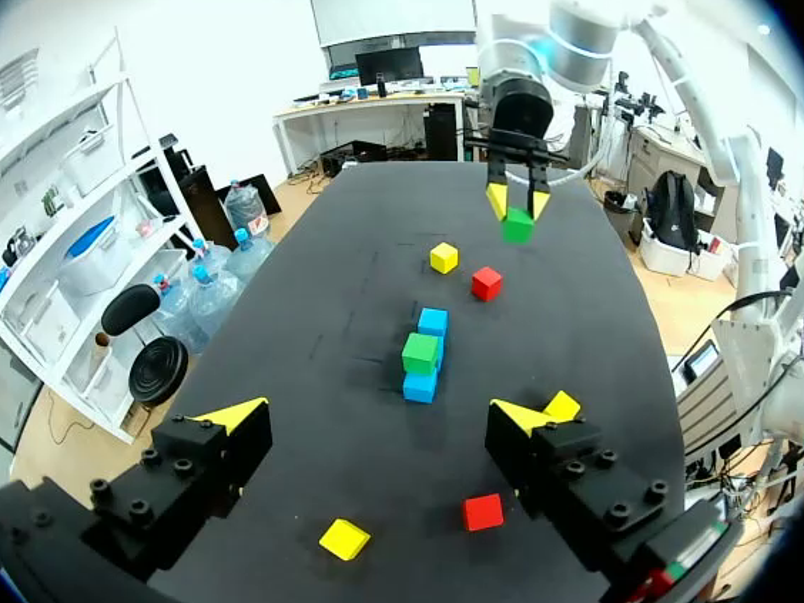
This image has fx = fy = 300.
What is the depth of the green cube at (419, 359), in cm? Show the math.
Actual size ≈ 4.1 cm
Endpoints: (417, 374), (423, 335)
Apparent size = √((423 − 417)² + (374 − 335)²) = 39 px
Distance = focal length × actual size ÷ apparent size = 300 × 4.1 ÷ 39 = 31.5 cm
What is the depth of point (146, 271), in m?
1.362
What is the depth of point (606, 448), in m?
0.220
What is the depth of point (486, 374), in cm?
32.1
